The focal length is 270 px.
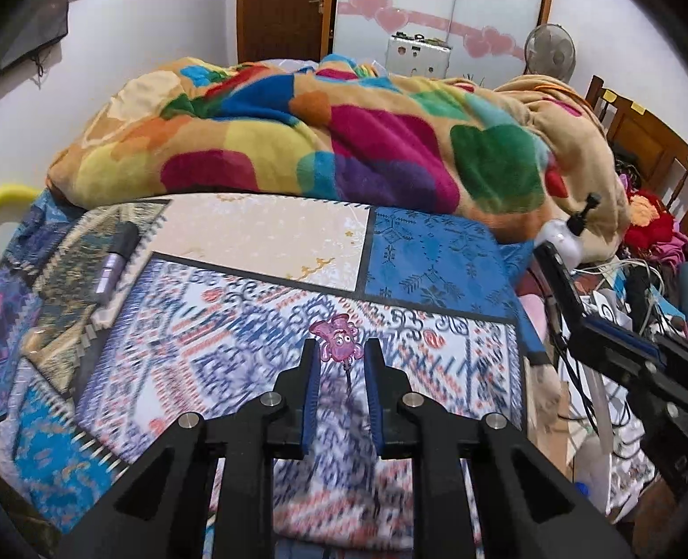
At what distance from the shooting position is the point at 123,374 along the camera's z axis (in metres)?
0.142

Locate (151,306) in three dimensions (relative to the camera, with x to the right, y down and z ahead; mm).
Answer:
(-154, 22, 178)

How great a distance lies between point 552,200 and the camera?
345 millimetres

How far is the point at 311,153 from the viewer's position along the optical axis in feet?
0.978

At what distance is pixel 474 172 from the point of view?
29.9cm

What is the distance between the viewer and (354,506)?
11.4cm

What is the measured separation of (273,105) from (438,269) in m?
0.317

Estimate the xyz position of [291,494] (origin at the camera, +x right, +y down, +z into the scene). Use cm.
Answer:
(-2.9, 12.1, 11.6)

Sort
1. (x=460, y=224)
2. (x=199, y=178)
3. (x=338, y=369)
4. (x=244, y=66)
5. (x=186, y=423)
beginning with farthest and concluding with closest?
(x=244, y=66) > (x=199, y=178) > (x=460, y=224) > (x=338, y=369) > (x=186, y=423)

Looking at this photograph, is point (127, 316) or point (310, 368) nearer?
point (310, 368)

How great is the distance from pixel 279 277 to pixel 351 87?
0.291m

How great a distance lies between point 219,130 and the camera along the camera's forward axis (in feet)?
0.949

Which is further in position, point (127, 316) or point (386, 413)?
point (127, 316)

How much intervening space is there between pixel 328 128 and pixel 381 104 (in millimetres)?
79

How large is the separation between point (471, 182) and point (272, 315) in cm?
28.1

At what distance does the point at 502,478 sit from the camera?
43mm

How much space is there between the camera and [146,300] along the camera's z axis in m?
0.181

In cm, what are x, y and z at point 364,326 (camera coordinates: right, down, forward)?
(1.4, 3.2, 18.4)

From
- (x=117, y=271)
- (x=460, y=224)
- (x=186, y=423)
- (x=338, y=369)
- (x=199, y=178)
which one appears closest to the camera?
(x=186, y=423)

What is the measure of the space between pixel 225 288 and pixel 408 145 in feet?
0.835

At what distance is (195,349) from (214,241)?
101mm

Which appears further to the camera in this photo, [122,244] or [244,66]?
[244,66]

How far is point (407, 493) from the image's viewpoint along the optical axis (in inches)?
4.67
